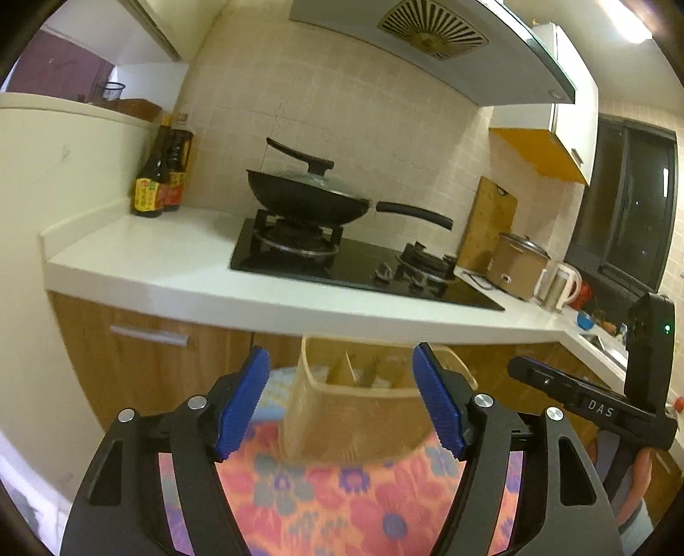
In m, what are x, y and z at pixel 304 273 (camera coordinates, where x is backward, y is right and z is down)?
(-0.482, -0.069, -0.019)

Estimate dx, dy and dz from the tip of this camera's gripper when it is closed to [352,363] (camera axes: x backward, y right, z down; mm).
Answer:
(-143, 11, 51)

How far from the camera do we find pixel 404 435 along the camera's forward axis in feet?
0.84

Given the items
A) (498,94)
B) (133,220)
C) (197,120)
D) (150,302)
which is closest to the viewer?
(150,302)

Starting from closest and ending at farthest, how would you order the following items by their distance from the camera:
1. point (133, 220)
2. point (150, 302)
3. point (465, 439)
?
point (465, 439) < point (150, 302) < point (133, 220)

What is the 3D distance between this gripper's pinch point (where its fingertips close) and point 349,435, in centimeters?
15.4

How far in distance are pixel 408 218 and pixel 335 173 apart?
1.184 feet

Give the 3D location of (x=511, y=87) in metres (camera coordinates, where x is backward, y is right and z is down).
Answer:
(-0.608, 0.627, -0.724)

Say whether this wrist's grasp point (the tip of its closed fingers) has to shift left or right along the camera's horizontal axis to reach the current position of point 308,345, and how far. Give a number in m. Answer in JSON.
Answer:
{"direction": "left", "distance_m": 0.031}

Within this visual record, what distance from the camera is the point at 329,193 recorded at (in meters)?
0.49

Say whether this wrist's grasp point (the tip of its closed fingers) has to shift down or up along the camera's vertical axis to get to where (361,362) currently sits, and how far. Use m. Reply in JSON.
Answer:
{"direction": "down", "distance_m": 0.051}

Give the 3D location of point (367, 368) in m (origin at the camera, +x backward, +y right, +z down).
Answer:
(-0.283, 0.029, 0.095)

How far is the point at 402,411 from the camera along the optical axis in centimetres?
22.5

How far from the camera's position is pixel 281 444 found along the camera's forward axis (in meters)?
0.26

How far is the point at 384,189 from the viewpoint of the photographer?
0.95 meters

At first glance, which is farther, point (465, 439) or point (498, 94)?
point (498, 94)

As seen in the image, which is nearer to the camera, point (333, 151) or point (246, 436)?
point (246, 436)

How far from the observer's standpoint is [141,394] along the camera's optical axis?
375mm

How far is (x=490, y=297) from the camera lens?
2.613 feet

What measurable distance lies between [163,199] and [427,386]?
28.78 inches

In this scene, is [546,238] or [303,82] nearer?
[303,82]

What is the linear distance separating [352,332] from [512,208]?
4.103 feet

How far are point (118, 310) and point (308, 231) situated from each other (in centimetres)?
46.6

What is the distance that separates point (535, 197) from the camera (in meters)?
1.18

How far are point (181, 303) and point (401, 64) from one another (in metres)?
1.08

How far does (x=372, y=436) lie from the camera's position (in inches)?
9.42

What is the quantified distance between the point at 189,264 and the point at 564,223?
1.71 metres
